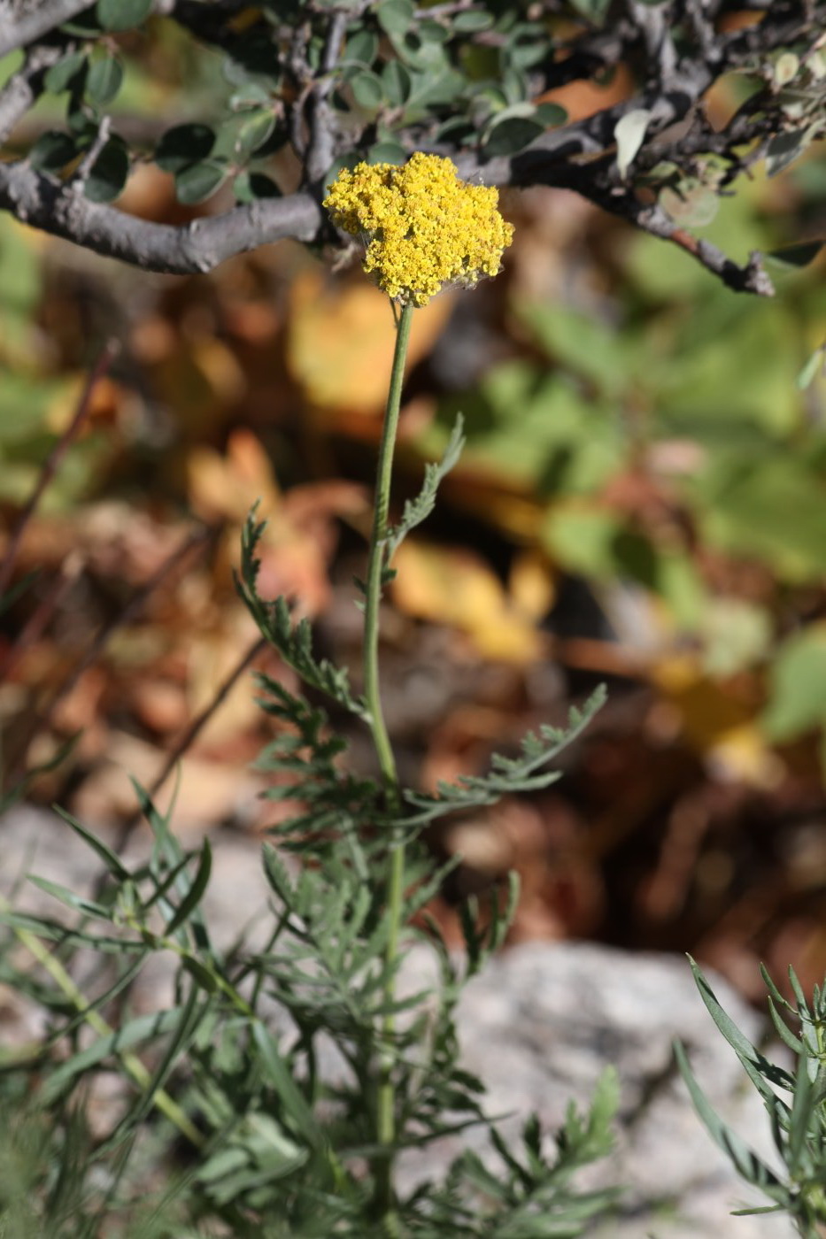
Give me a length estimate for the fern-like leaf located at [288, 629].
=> That's around 0.069 metres.
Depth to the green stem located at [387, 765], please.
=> Roughly 0.616 metres from the viewpoint.
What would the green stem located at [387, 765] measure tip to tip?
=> Looks like 0.294 metres.
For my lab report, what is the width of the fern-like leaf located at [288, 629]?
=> I'd put it at 0.013 metres.
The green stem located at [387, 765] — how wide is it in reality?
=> 0.005 metres or so.
